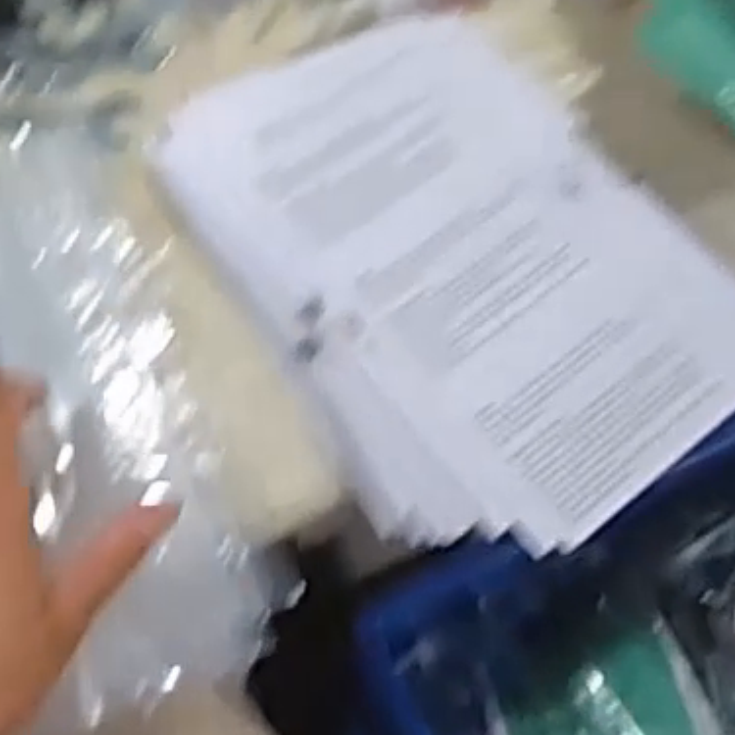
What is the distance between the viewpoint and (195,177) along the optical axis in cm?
49.6

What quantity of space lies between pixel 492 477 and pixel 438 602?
19.02 inches

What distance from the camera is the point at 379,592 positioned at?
956mm

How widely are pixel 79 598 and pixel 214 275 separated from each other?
15.5cm

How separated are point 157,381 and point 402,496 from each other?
110 mm

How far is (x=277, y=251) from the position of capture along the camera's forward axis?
1.581 ft

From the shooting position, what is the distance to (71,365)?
1.508 feet

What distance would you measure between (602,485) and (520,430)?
0.037m

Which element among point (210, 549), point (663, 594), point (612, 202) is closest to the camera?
point (210, 549)

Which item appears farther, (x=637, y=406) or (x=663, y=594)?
(x=663, y=594)

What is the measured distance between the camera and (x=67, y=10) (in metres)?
0.528

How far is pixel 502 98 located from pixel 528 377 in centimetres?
13.2

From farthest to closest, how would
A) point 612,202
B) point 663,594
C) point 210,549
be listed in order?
1. point 663,594
2. point 612,202
3. point 210,549

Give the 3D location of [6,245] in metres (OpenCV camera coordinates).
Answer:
(-0.157, -0.053, 0.475)

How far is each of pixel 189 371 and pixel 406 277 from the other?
0.100 m

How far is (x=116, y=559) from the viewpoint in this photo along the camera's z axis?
39.5cm

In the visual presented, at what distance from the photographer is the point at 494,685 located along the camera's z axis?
0.861 meters

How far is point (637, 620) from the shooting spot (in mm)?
858

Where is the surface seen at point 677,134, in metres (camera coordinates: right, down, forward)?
(0.144, -0.110, 0.542)

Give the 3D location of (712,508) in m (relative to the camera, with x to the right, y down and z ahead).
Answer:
(0.259, 0.105, 0.902)

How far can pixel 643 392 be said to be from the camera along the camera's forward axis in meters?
0.479

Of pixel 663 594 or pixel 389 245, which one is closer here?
pixel 389 245
